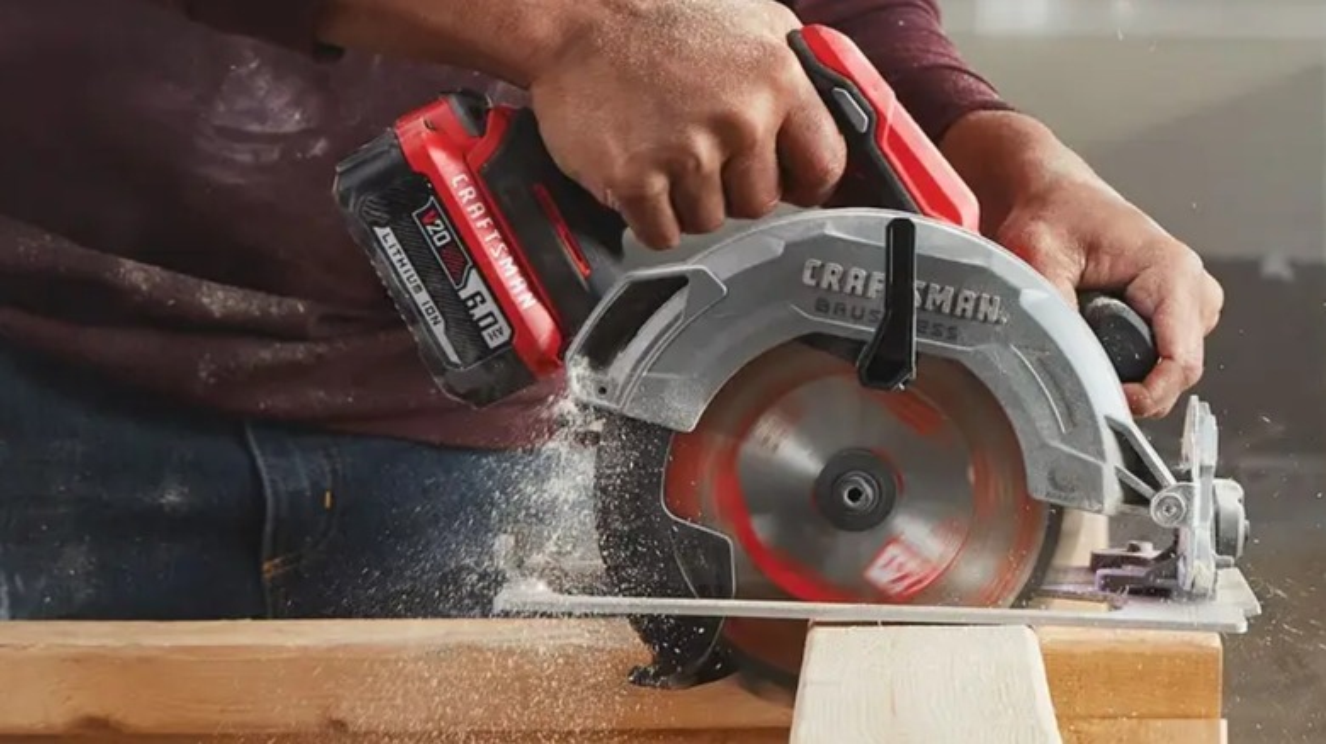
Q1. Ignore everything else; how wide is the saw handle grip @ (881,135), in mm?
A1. 43 millimeters.

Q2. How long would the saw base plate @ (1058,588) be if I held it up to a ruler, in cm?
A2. 31.9 centimeters.

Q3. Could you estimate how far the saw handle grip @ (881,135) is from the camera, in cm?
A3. 103.2 centimeters.

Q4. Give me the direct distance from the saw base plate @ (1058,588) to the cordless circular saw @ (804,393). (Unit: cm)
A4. 13.9 centimeters.

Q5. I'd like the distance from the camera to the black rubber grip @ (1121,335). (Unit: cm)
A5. 106.3 centimeters.

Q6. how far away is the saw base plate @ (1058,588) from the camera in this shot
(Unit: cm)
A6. 103.0 centimeters.

